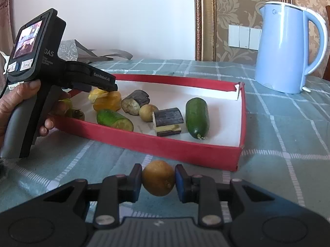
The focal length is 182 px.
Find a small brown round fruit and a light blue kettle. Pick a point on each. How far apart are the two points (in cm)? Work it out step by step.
Small brown round fruit: pixel (157, 177), depth ~ 12.5 cm
Light blue kettle: pixel (283, 47), depth ~ 33.6 cm
Offset across the image ~ 37.9 cm
Depth offset = 33.6 - 12.5 = 21.1 cm
Distance = sqrt(offset across the image**2 + depth offset**2) = sqrt(37.9**2 + 21.1**2) = 43.4 cm
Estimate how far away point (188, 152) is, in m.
0.187
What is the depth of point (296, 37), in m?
0.305
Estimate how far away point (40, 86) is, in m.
0.180
